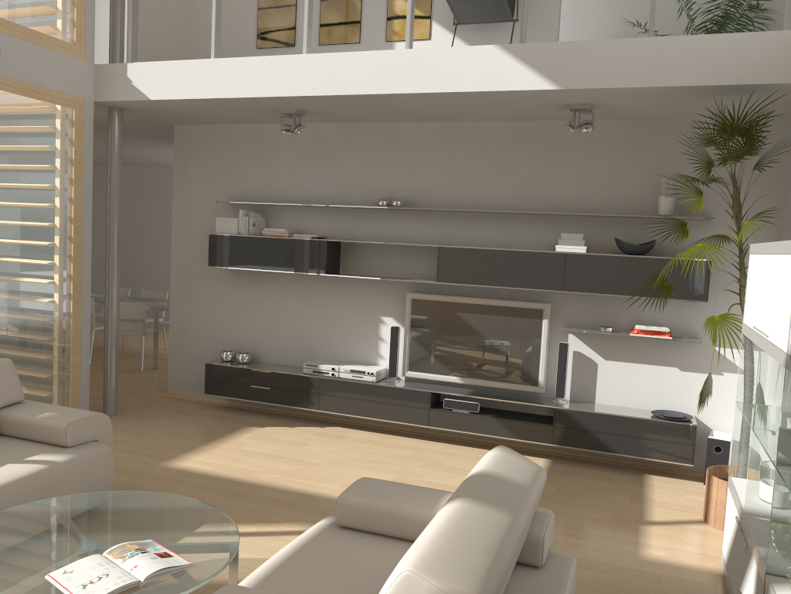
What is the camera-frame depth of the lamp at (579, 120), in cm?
487.5
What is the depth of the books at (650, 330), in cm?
521.6
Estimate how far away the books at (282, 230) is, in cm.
621.5
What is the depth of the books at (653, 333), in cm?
521.2
